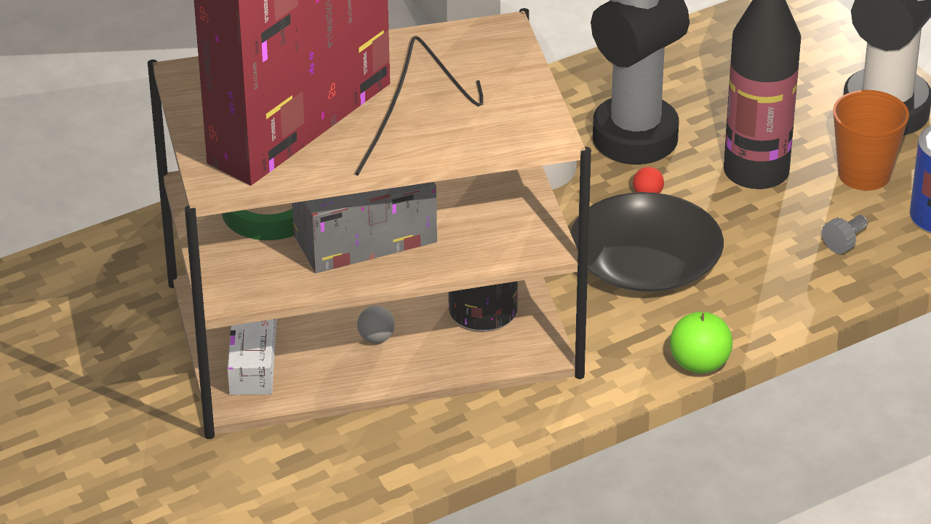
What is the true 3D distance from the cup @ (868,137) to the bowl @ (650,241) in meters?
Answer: 0.27
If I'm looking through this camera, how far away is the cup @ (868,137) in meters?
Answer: 3.14
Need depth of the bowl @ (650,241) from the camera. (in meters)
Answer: 3.13
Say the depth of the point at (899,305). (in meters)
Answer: 3.05
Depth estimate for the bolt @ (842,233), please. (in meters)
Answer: 3.10
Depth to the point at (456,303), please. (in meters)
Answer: 2.99
